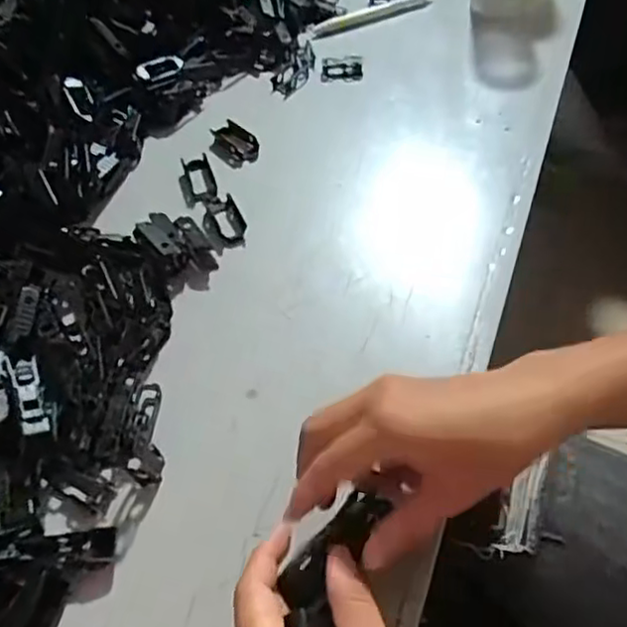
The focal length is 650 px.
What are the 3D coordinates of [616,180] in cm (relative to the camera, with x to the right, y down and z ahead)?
(59.1, -26.0, 124.0)

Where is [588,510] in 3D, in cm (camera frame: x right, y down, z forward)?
(19.5, 13.9, 46.2)

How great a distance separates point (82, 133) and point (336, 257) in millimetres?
253

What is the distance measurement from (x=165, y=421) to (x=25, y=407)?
79 millimetres

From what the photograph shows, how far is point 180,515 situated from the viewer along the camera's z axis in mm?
377

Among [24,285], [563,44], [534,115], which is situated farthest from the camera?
[563,44]

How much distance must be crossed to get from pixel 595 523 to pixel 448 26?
0.52 metres

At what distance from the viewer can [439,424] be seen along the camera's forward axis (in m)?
0.30

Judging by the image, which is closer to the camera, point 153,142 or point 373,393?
point 373,393

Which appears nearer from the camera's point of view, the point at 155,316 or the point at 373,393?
the point at 373,393

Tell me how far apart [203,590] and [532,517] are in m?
0.24

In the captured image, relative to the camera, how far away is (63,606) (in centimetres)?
35.1

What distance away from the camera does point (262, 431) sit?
39.7cm

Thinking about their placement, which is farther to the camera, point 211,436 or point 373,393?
point 211,436

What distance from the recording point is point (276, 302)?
0.46 meters

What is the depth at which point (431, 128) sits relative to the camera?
1.949 feet

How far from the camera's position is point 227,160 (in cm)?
56.6

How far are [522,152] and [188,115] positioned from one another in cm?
30.7

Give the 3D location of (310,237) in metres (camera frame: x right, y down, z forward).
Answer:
(-0.003, -0.060, 0.508)

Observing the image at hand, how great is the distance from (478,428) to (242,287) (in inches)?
8.89

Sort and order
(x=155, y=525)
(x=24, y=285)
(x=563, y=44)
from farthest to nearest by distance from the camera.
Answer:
1. (x=563, y=44)
2. (x=24, y=285)
3. (x=155, y=525)

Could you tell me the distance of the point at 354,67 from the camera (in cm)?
63.6

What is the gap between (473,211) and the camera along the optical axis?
0.51 m
